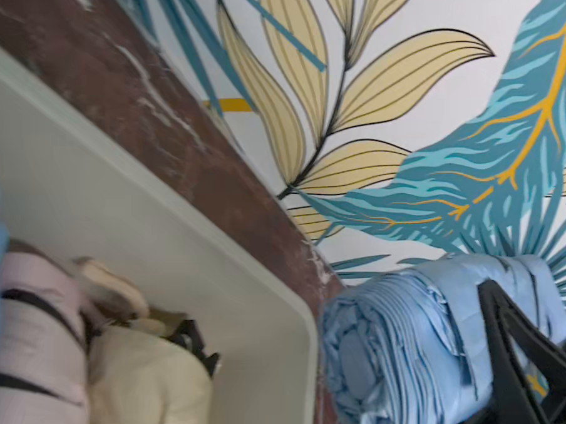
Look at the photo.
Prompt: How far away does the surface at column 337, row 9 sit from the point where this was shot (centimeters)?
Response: roughly 47.7 cm

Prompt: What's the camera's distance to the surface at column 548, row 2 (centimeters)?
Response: roughly 41.6 cm

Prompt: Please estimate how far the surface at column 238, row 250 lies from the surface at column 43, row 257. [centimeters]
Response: roughly 10.7 cm

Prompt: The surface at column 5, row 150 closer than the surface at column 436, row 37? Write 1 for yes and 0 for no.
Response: 1

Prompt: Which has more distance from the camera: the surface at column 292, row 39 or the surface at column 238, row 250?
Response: the surface at column 292, row 39

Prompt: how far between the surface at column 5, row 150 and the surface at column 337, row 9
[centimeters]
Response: roughly 35.3 cm

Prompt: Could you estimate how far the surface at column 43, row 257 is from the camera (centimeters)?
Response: roughly 29.5 cm

